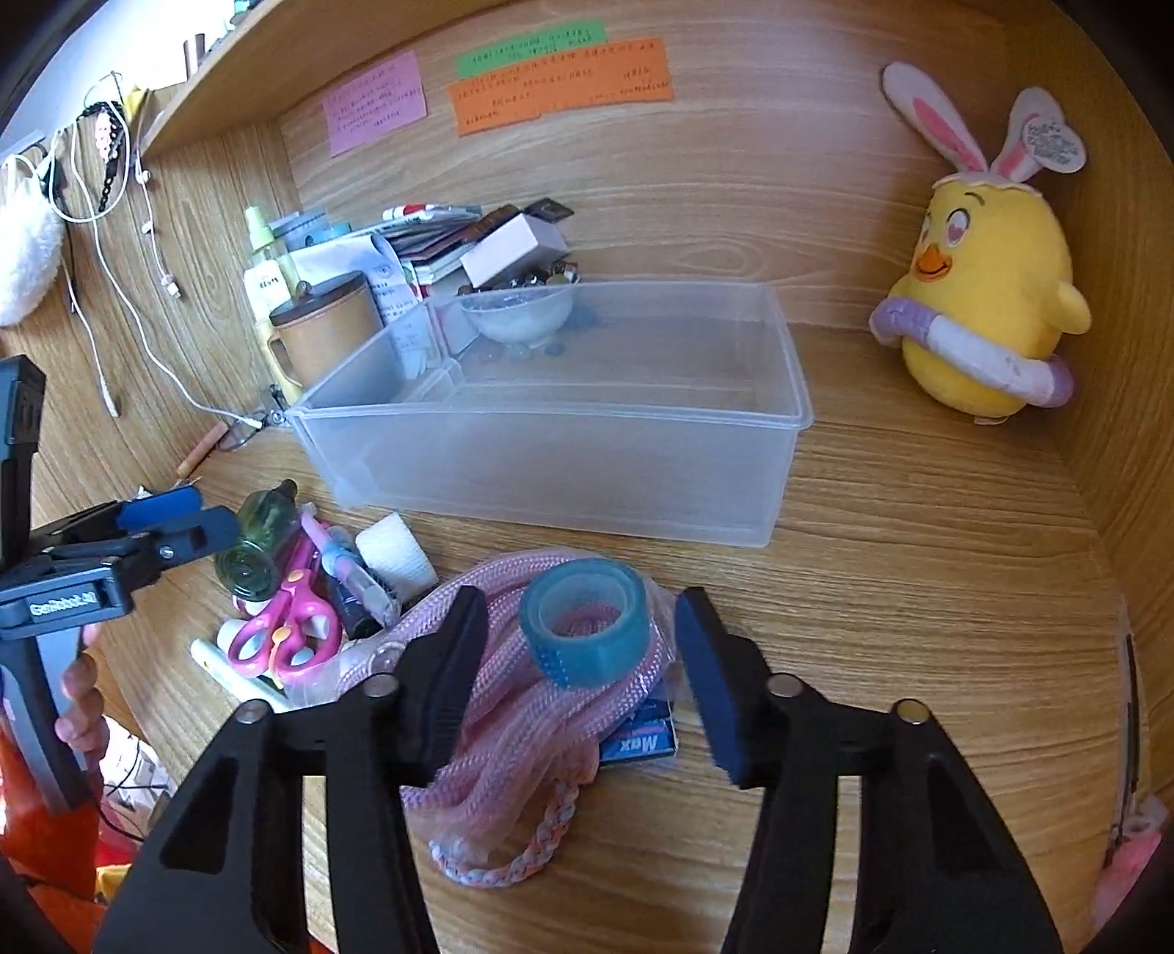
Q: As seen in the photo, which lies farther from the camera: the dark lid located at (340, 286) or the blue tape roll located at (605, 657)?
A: dark lid
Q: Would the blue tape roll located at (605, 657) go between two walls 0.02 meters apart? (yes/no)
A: No.
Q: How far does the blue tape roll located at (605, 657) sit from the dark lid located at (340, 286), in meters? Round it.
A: 0.33
